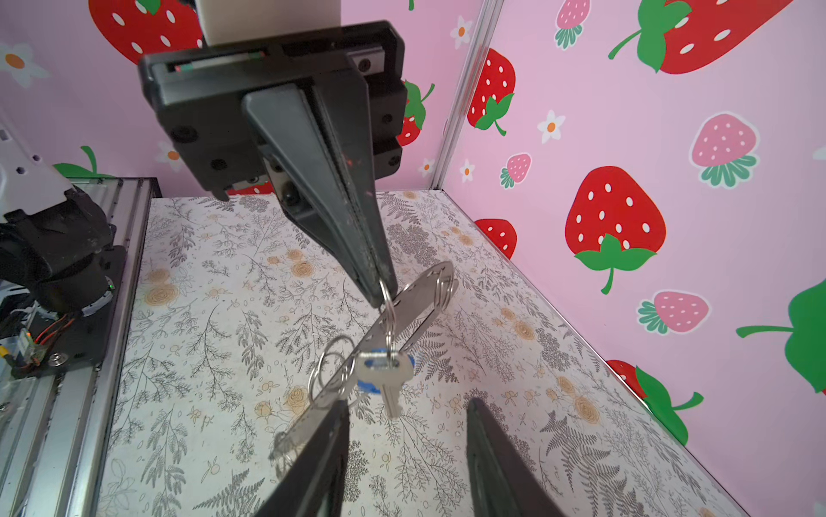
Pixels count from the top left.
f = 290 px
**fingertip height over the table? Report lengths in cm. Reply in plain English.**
The drop is 29.7 centimeters.

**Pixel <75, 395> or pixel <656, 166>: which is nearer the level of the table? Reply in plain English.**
It's pixel <75, 395>.

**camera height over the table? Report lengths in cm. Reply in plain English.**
It's 39.2 centimeters up.

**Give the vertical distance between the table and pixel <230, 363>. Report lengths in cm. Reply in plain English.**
It's 0.0 centimeters up.

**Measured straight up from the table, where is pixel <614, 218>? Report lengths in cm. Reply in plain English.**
It's 20.4 centimeters up.

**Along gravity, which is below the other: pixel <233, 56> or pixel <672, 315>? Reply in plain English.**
It's pixel <672, 315>.

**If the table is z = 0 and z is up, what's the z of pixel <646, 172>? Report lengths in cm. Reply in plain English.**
It's 28.9 centimeters up.

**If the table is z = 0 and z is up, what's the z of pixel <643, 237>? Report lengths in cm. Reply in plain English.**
Its height is 20.4 centimeters.

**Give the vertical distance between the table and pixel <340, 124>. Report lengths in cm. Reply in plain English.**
It's 35.6 centimeters up.

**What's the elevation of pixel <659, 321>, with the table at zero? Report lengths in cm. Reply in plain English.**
Its height is 11.2 centimeters.

